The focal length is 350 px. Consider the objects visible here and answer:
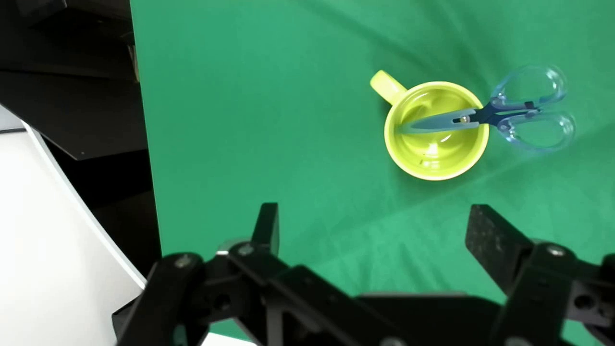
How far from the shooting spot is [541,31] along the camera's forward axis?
34.2 cm

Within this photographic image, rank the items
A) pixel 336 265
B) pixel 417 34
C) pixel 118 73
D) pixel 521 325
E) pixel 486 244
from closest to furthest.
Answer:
1. pixel 521 325
2. pixel 486 244
3. pixel 417 34
4. pixel 336 265
5. pixel 118 73

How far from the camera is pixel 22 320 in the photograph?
35.19 inches

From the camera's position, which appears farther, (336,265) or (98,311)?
(98,311)

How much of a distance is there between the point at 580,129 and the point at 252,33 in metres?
0.377

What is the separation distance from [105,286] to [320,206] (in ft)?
3.103

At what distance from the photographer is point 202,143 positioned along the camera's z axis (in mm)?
504

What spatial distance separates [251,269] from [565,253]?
0.329 ft

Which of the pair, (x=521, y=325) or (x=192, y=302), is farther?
(x=192, y=302)

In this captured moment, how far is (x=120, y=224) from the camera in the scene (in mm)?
1094

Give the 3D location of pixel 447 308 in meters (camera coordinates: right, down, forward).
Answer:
(0.036, 0.034, 0.091)

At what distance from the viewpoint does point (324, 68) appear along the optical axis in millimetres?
422

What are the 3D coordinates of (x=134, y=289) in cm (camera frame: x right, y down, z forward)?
(-57.6, 37.7, 116.4)

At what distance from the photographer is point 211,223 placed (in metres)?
0.527

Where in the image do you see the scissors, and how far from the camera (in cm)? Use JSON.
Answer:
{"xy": [490, 114], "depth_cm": 27.6}

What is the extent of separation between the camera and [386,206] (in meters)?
0.428

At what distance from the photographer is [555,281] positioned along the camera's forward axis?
0.092 metres
